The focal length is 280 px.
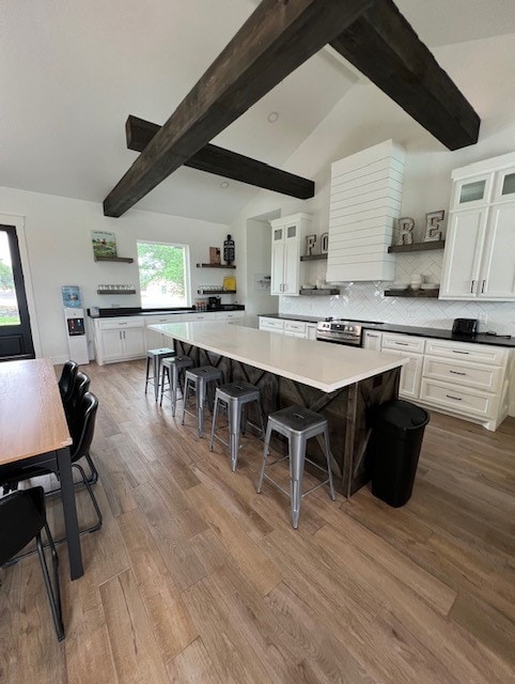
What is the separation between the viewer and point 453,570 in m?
1.43

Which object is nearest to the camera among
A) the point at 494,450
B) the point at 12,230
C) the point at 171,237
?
the point at 494,450

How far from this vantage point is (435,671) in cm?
105

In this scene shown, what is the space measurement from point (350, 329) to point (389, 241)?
1.25 metres

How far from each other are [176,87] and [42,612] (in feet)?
14.9

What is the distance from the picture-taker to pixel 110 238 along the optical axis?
526 cm

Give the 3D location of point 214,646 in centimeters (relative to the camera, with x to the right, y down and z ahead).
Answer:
(-17, 121, 113)

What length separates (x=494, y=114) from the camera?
115 inches

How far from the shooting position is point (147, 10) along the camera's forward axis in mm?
2488

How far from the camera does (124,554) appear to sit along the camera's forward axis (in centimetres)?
151

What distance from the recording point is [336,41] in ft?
5.64

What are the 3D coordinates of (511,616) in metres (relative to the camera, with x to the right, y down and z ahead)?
(1.11, 1.20, 1.24)

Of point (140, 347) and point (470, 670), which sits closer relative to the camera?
point (470, 670)

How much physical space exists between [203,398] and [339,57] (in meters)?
4.30

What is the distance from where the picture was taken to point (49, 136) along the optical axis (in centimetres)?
361

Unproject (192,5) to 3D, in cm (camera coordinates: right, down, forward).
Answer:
(-58, -299, 252)

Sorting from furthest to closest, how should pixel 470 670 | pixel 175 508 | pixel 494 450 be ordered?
1. pixel 494 450
2. pixel 175 508
3. pixel 470 670

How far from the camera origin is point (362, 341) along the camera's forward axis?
12.1ft

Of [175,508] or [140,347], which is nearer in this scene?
[175,508]

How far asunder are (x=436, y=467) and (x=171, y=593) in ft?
6.66

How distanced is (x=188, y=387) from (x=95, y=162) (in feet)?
12.0

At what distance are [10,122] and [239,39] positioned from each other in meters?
3.27

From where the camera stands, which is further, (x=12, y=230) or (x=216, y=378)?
(x=12, y=230)
